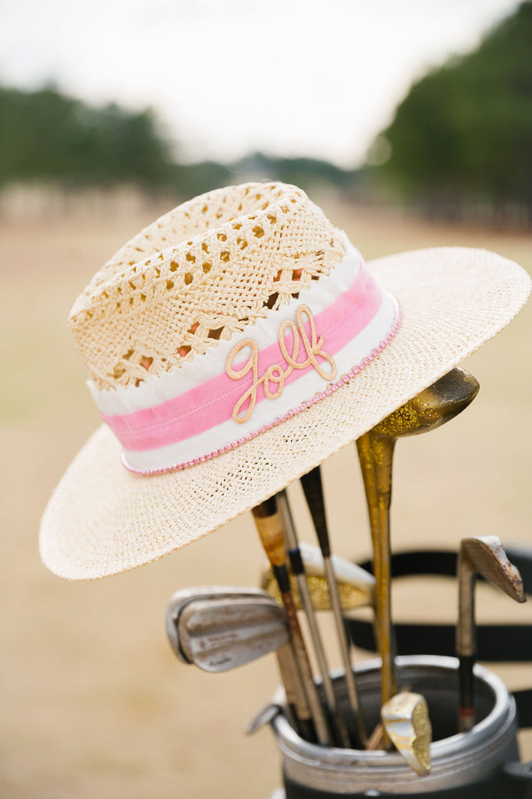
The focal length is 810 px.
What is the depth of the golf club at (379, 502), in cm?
71.0
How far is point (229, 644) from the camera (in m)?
0.740
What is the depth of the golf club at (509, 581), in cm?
71.4
